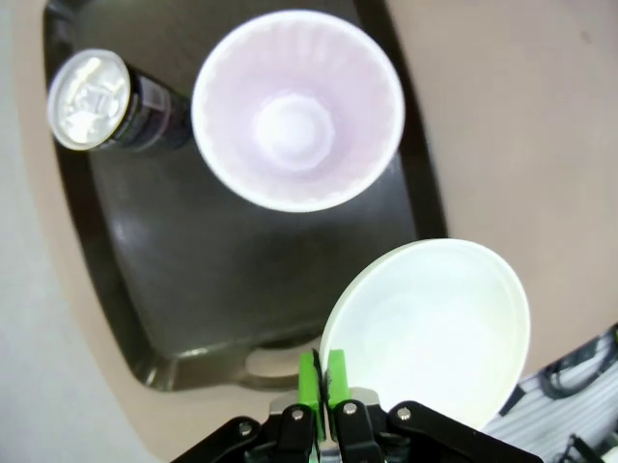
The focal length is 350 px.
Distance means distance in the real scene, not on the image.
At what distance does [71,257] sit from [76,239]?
20 mm

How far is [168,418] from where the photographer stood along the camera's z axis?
0.302 meters

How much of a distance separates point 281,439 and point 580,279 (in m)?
0.409

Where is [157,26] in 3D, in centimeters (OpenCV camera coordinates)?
(-11.5, -17.1, 22.8)

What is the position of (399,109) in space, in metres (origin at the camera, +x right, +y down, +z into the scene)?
(0.048, -0.064, 0.161)

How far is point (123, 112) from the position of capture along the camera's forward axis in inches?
6.00

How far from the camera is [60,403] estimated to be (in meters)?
0.308

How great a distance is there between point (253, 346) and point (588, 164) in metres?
0.410

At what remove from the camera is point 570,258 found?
0.315 m

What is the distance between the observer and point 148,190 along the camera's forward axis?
10.26 inches

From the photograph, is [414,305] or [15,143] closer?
[414,305]

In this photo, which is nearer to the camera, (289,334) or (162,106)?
(162,106)

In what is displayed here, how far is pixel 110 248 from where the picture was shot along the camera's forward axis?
0.268m

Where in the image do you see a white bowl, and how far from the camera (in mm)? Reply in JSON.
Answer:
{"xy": [425, 333], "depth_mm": 171}

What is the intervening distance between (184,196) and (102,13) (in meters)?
0.181

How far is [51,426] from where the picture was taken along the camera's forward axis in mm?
322

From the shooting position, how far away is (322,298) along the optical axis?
0.970 ft

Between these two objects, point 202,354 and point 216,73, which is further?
point 202,354
